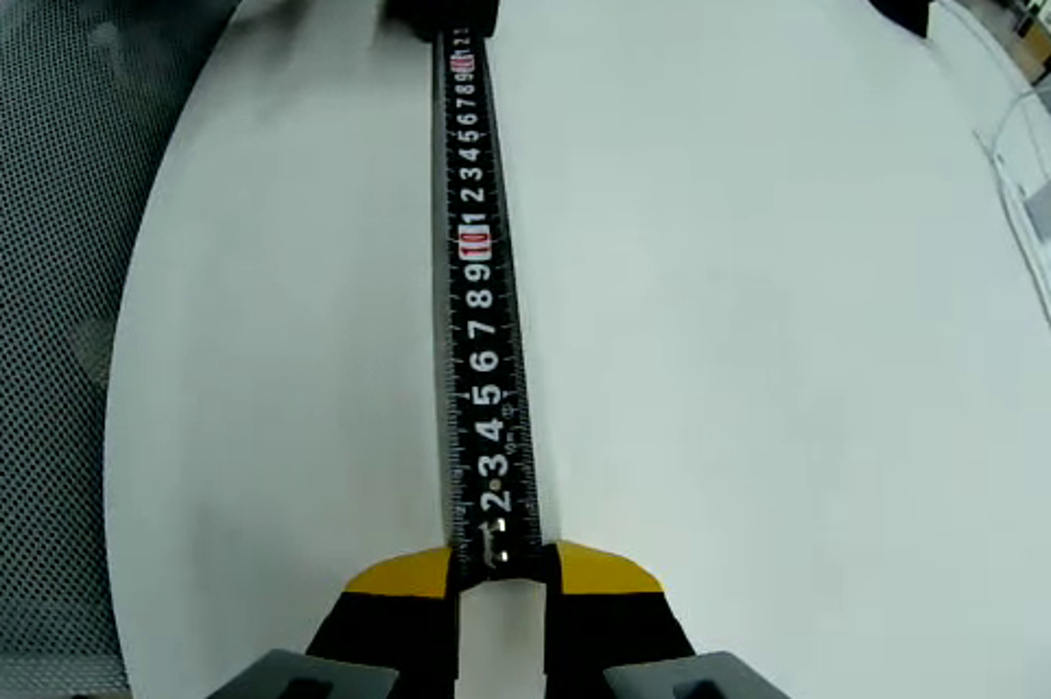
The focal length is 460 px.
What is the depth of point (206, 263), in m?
0.16
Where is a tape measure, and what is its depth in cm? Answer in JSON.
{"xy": [494, 525], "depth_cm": 10.7}
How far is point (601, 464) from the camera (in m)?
0.13
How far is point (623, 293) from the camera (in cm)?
15.0
